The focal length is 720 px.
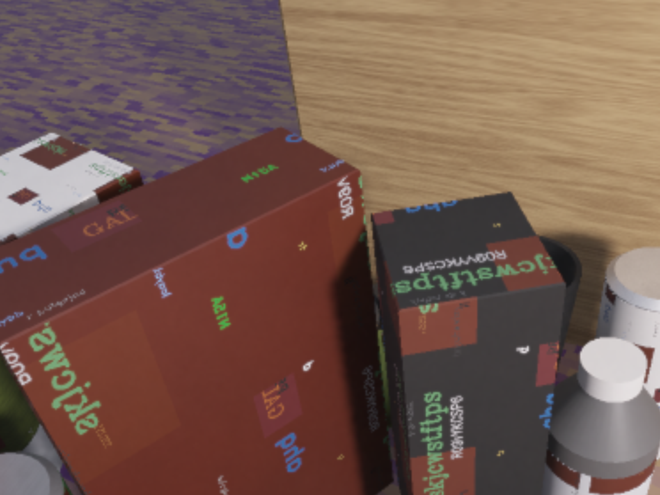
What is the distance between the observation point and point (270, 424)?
34.4 centimetres

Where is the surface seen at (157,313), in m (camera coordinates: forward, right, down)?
(0.277, -0.065, 0.025)

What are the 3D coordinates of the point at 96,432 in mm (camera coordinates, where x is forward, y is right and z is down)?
(282, -90, 72)

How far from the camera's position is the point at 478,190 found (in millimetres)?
481

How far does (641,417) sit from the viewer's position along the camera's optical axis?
327 mm

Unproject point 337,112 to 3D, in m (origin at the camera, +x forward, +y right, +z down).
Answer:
(0.502, 0.006, -0.091)

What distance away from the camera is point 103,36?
46.54 inches

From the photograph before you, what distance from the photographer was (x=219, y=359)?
306 millimetres

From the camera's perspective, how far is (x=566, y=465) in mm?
342

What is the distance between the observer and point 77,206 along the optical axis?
0.33 m

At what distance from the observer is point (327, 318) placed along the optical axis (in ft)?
1.10

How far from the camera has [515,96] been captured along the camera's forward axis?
431mm
